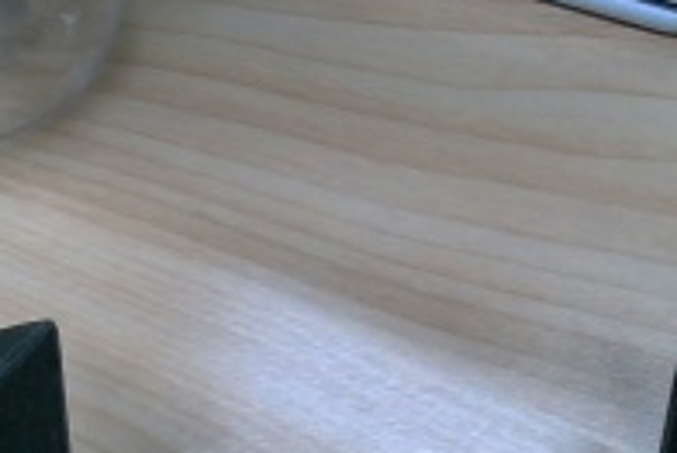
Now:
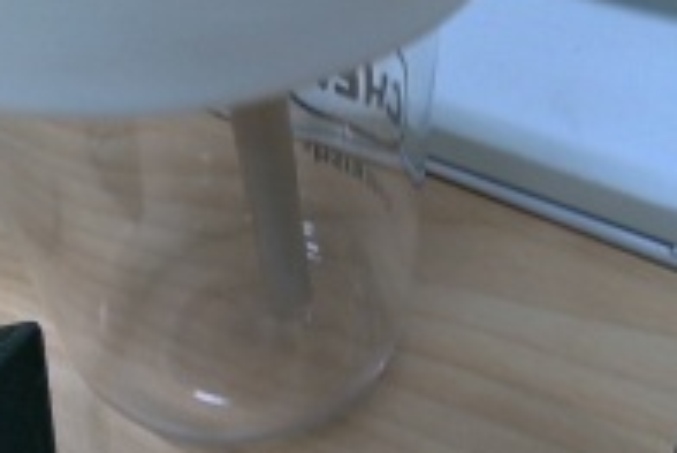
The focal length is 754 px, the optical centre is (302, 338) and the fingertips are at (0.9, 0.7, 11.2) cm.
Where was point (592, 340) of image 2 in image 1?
[334, 39]
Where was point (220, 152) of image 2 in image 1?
out of view
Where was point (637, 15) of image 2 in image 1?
out of view
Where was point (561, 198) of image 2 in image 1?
out of view
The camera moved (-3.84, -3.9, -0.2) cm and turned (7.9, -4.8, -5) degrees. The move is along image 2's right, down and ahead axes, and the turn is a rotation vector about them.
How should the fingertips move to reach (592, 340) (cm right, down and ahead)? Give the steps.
Match in image 1: (334, 39)
Lens distortion: small
Corrected for the turn = (334, 39) rotated by (-7.9, 4.8, 5) degrees = (416, 158)
Disparity in y = 158 − 340 = -182 px
Pixels from centre = 158 − 338 = -180 px
Depth = (focal length × move down − pixels from centre × move ahead) / disparity = (754 × (-3.9) − (-180) × (-0.2)) / (-182) = (-2940.6 − 36) / (-182) = -2976.6 / (-182) = 16.4 cm
Right of the camera = (x − centre x) × depth / focal length = (592 − 302) × 16.4 / 754 = 6.3 cm
Down from the camera = (y − centre y) × depth / focal length = (340 − 338) × 16.4 / 754 = 0.0 cm
Offset = (right, down, depth) − fingertips = (6.3, 0.0, 16.4) − (0.9, 0.7, 11.2) = (5.4, -0.7, 5.2) cm
If I closed now, would that point be between the fingertips? no
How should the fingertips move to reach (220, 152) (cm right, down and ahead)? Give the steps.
Match in image 1: out of view, so can't triangulate
Depth ≈ 12.3 cm
Right of the camera = (x − centre x) × depth / focal length = (220 − 302) × 12.3 / 754 = -1.3 cm
Down from the camera = (y − centre y) × depth / focal length = (152 − 338) × 12.3 / 754 = -3.0 cm
Offset = (right, down, depth) − fingertips = (-1.3, -3.0, 12.3) − (0.9, 0.7, 11.2) = (-2.2, -3.7, 1.1) cm
If I closed now, would that point be between the fingertips? no
